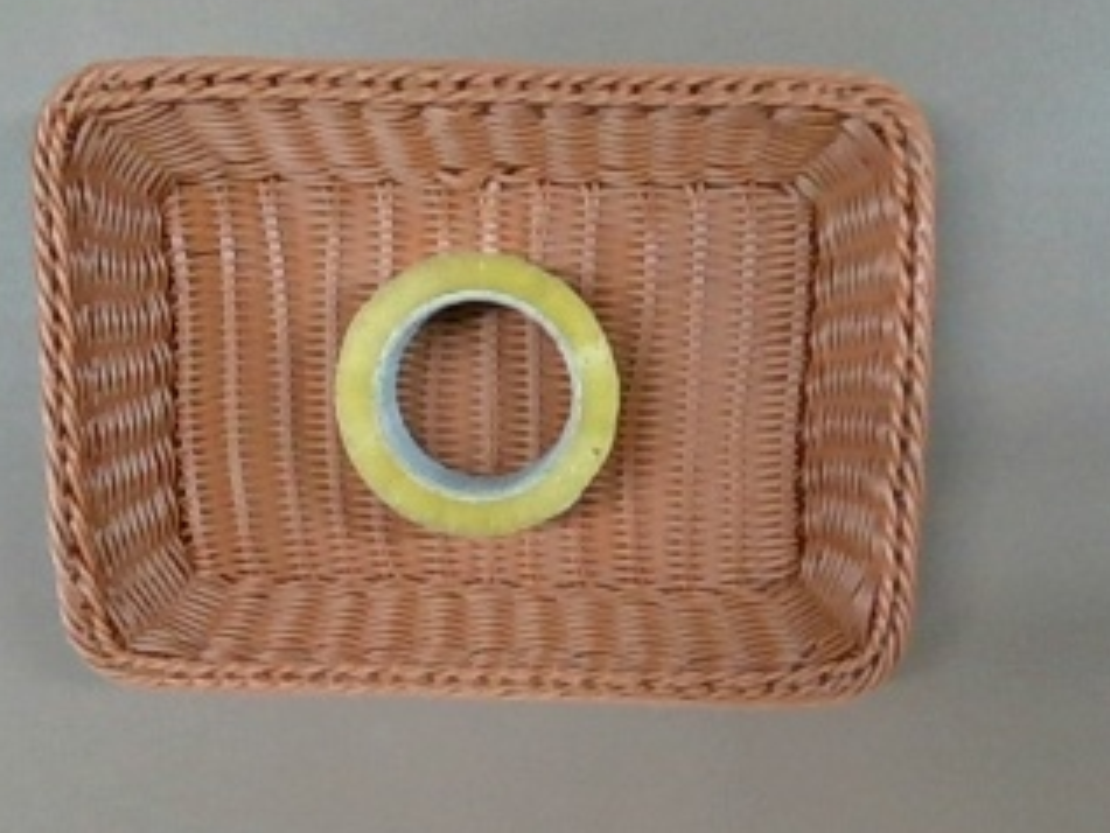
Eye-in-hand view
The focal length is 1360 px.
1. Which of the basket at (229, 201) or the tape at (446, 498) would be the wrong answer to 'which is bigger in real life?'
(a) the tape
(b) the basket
a
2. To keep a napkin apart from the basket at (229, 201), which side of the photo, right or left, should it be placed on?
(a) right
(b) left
a
